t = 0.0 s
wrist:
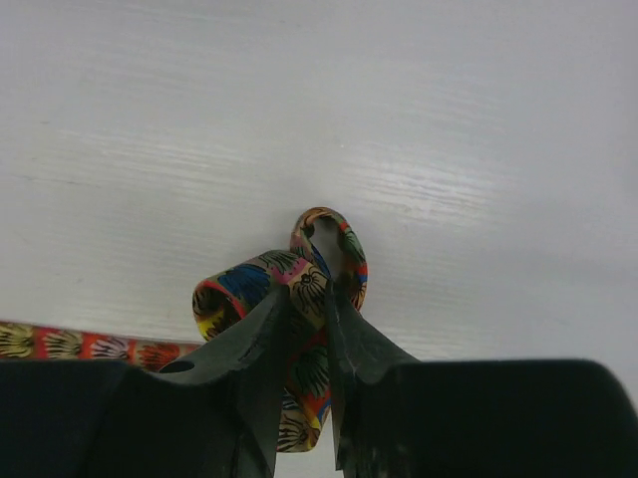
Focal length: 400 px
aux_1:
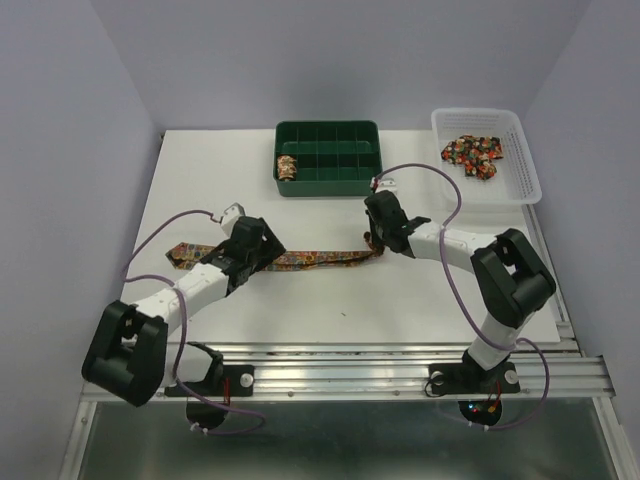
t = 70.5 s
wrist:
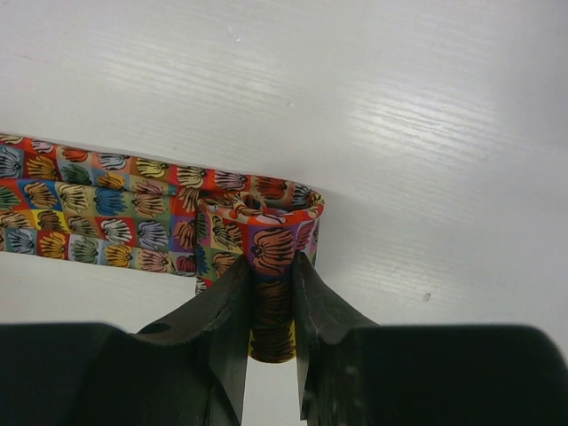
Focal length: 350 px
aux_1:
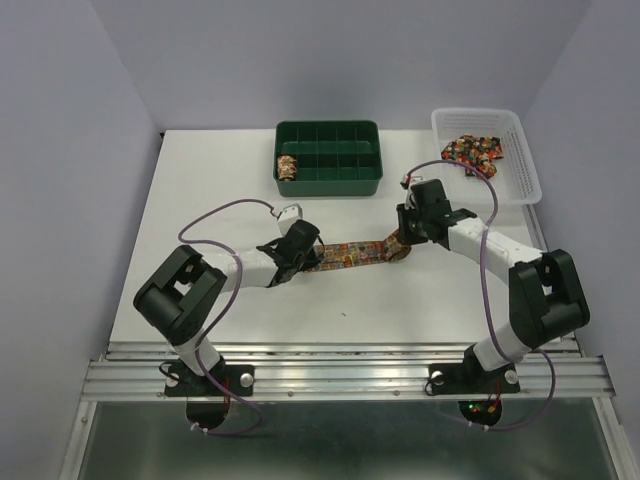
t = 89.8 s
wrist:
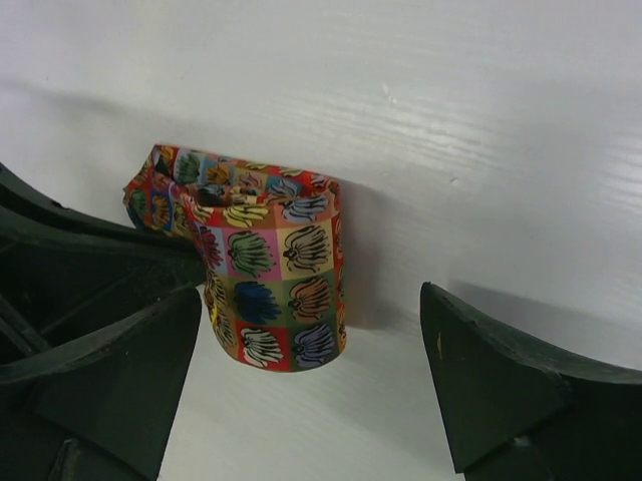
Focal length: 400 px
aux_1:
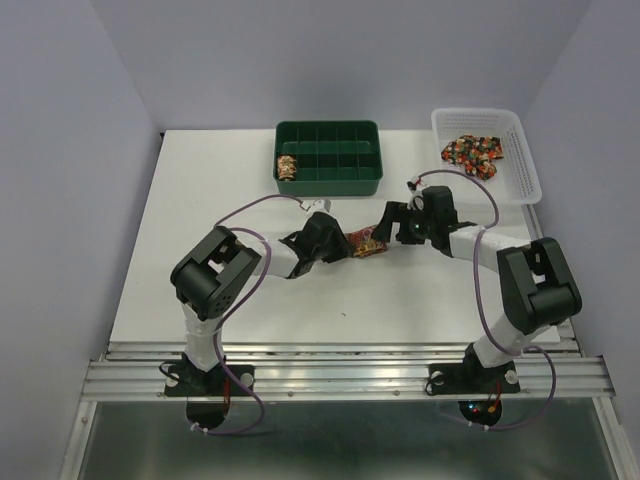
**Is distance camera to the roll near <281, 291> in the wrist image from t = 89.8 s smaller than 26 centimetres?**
yes

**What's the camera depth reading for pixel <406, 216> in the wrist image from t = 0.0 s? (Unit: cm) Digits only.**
18.2

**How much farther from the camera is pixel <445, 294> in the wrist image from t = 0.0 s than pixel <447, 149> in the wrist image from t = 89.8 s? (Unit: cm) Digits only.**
3.3

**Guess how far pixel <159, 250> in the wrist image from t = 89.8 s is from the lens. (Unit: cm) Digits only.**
19.8

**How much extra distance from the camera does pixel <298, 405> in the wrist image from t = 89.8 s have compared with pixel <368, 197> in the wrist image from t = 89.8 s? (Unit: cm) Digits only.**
3.5

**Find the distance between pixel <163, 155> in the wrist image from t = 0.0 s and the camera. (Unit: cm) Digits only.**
17.4

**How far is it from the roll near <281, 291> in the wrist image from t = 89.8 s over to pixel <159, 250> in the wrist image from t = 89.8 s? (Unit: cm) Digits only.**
8.5

